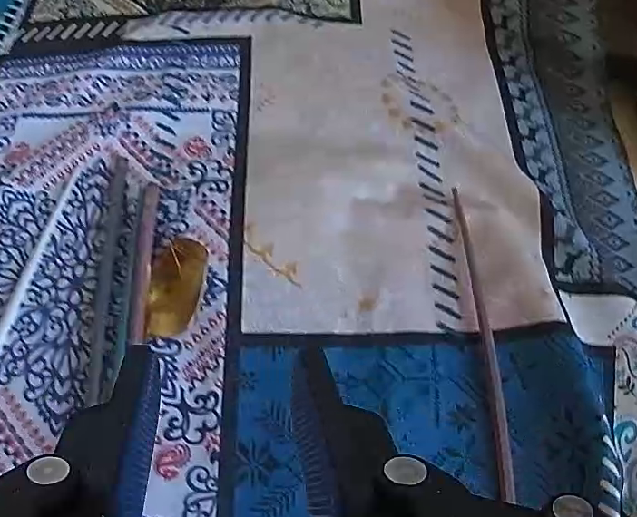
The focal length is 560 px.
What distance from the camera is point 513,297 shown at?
268 mm

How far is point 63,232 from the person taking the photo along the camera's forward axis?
0.879 ft

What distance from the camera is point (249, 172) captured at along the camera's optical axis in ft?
0.954

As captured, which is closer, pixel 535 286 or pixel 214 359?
pixel 214 359

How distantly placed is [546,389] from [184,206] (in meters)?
0.200

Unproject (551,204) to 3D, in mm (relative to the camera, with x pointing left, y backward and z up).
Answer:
(-128, -288, 27)

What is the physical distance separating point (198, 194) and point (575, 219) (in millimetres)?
213

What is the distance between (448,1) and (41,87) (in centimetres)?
28.2

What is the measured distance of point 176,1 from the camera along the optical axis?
35.2 centimetres

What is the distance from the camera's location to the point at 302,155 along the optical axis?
0.299m

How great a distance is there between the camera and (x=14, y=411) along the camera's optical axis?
8.85 inches

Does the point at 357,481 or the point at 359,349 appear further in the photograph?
the point at 359,349

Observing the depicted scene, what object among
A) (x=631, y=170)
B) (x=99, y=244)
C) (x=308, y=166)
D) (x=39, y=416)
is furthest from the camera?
(x=631, y=170)

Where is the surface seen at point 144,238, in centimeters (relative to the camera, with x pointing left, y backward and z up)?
(8.2, -25.7, 0.9)

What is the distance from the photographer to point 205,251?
10.04 inches

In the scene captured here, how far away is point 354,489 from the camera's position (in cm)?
8.1

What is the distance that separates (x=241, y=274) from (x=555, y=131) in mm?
219

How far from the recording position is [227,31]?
335 mm

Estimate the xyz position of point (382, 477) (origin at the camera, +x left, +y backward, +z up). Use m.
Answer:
(-0.011, -0.081, -0.033)

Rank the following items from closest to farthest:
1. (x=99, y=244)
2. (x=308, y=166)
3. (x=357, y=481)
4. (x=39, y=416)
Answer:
1. (x=357, y=481)
2. (x=39, y=416)
3. (x=99, y=244)
4. (x=308, y=166)

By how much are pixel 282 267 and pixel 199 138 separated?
0.092 metres

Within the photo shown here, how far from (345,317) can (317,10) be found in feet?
0.720
